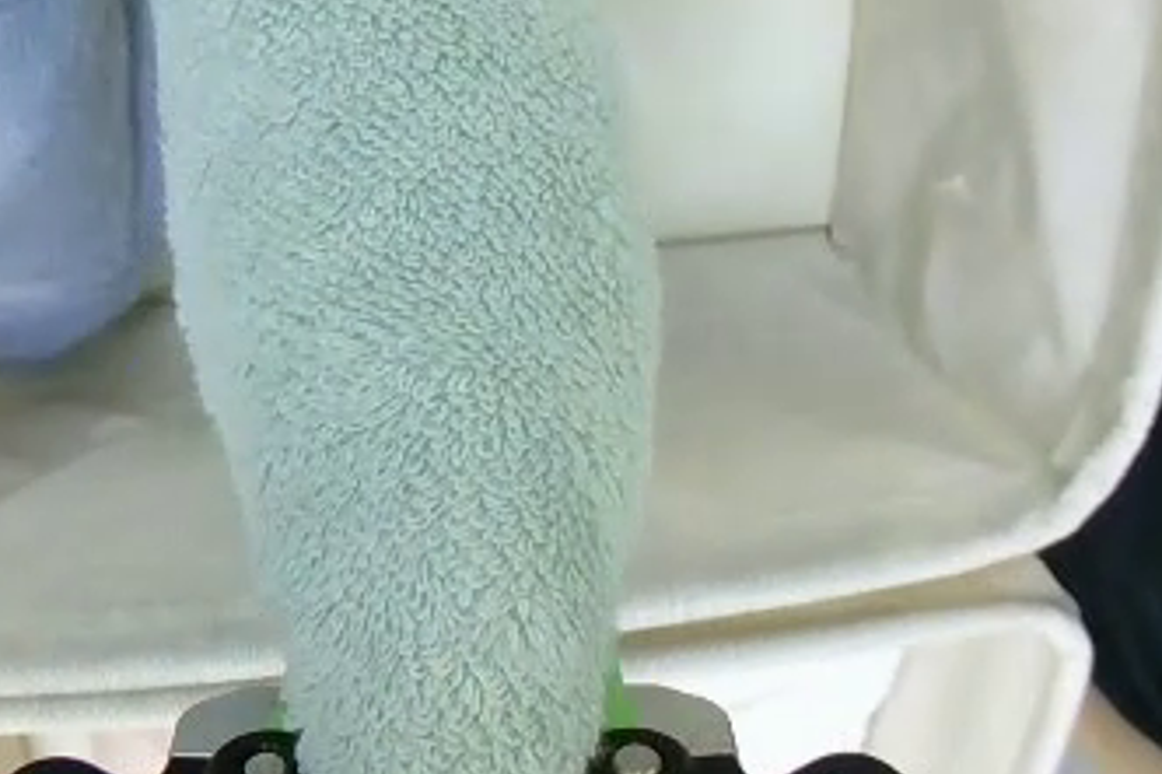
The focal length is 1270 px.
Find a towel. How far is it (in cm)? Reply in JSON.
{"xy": [407, 243], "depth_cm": 11.5}
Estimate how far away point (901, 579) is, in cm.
23.2
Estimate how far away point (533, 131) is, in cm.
12.3
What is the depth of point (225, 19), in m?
0.13
